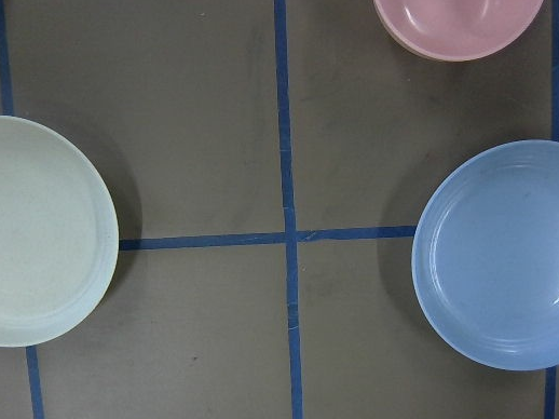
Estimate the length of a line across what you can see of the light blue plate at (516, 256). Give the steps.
Actual span ≈ 20.1 cm
Edges: (514, 142), (514, 370)
Span in the image = 370 - 142 = 228 px
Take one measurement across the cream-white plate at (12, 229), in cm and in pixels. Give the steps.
Actual span ≈ 19.8 cm
Edges: (22, 119), (22, 346)
Span in the image = 346 - 119 = 227 px
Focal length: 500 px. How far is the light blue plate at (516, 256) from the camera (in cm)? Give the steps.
Distance from the camera = focal length * actual span / span in the image = 500 * 20.1 / 228 = 44.1 cm
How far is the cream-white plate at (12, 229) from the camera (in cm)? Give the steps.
Distance from the camera = focal length * actual span / span in the image = 500 * 19.8 / 227 = 43.6 cm
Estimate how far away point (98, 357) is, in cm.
47.1
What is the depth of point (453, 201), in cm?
44.2
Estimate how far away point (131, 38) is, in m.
0.437
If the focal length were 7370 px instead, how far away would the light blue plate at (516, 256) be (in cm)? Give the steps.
Distance from the camera = focal length * actual span / span in the image = 7370 * 20.1 / 228 = 649.7 cm
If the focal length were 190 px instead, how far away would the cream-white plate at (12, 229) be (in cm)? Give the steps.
Distance from the camera = focal length * actual span / span in the image = 190 * 19.8 / 227 = 16.6 cm
